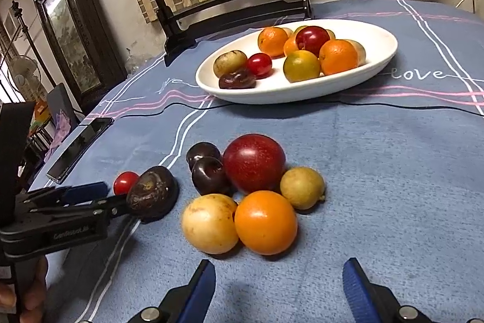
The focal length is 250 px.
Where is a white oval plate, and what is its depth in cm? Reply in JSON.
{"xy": [383, 41], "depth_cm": 25.4}
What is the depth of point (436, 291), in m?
0.107
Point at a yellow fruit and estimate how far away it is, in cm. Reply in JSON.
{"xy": [210, 224], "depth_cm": 13.4}
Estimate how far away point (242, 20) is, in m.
0.473
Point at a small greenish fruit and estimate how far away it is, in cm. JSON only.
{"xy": [301, 187], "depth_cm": 14.7}
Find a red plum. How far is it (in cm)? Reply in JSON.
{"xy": [254, 162], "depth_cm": 15.2}
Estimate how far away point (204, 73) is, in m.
0.294
